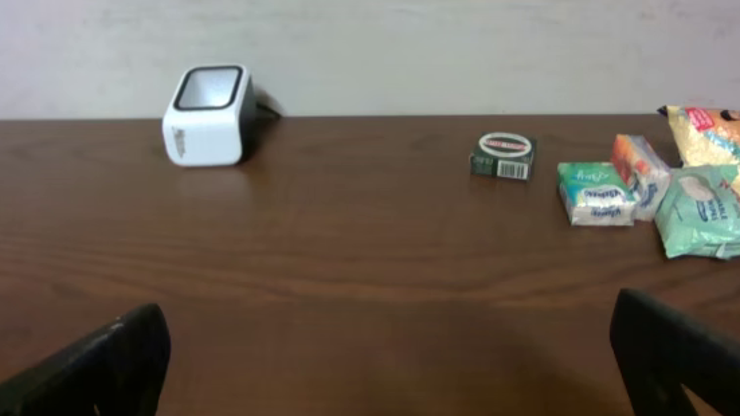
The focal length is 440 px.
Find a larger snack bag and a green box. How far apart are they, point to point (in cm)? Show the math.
Larger snack bag: at (723, 137), depth ≈ 43.0 cm
Green box: at (501, 157), depth ≈ 45.4 cm
Difference in the image plane ≈ 21.6 cm
Depth difference = 45.4 - 43.0 = 2.4 cm
Distance = √(difference in the image plane² + depth difference²) = √(21.6² + 2.4²) = 21.7 cm
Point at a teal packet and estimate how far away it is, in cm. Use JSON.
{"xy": [711, 226], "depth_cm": 34.0}
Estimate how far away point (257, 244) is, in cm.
38.5
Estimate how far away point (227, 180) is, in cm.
48.1
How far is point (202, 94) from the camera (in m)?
0.503
